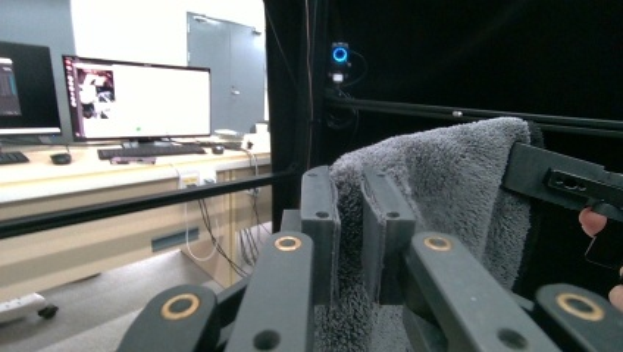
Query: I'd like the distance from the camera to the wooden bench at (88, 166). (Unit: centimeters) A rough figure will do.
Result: 120 cm.
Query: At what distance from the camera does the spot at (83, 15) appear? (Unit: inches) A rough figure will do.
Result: 136 in.
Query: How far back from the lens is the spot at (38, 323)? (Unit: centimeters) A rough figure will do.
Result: 138 cm.
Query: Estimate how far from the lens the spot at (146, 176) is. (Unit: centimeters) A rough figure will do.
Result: 124 cm.
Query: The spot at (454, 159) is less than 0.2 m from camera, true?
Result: Yes.
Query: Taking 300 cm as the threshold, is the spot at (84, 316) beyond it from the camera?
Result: No.
